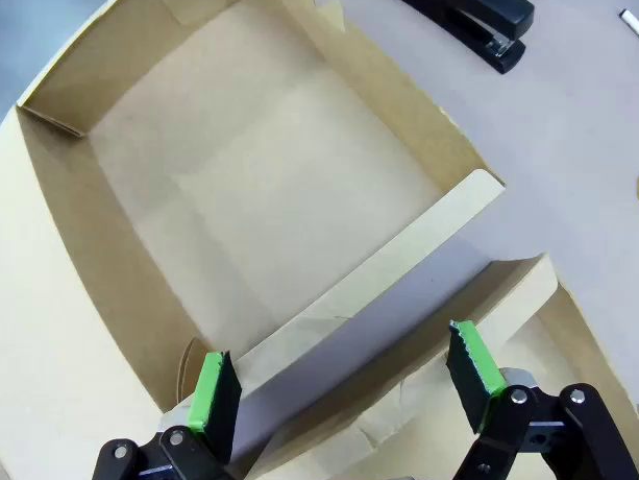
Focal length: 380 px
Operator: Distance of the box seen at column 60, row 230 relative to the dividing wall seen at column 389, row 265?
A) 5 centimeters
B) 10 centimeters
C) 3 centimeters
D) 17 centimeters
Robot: D)
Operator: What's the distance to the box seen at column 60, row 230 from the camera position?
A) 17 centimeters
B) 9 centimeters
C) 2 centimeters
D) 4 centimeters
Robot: A)
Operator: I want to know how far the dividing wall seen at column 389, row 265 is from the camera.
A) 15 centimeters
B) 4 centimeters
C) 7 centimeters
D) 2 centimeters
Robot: A)
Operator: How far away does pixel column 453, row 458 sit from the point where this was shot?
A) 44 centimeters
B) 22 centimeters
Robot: B)
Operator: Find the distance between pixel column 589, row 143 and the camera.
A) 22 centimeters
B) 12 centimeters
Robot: A)
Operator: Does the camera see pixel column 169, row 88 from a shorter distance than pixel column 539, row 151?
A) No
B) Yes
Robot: A)
